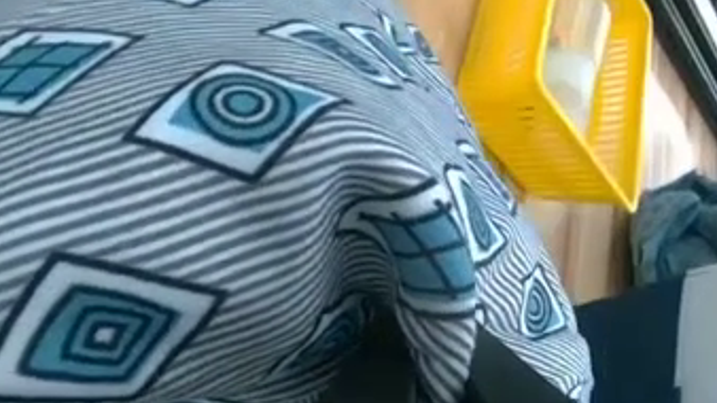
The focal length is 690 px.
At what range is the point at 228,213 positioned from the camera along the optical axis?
0.08 meters

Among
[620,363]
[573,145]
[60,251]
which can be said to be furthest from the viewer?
[573,145]

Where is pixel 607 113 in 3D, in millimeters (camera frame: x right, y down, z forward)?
(147, -52, 406)

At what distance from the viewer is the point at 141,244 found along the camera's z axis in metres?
0.08

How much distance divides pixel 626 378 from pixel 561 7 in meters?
0.21

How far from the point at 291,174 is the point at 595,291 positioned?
0.40 m

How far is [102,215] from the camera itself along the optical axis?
8.1cm

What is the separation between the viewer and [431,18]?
0.35m

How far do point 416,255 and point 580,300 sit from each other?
37.1 centimetres

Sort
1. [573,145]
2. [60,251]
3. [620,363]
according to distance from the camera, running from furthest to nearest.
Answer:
[573,145] > [620,363] > [60,251]

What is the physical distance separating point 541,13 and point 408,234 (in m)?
0.27

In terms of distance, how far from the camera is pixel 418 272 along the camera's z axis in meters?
0.08

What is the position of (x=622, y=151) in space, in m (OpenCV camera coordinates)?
(0.150, -0.028, 0.389)

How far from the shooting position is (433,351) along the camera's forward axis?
0.278ft

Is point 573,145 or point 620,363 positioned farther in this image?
point 573,145

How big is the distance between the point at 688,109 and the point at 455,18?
0.40 meters

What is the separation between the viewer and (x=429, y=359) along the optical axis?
8.5 cm

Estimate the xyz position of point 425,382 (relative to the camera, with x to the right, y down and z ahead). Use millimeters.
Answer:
(8, 22, 84)

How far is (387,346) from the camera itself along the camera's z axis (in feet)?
0.30

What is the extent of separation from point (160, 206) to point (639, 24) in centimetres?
41.5

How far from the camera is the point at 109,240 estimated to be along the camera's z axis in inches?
3.18
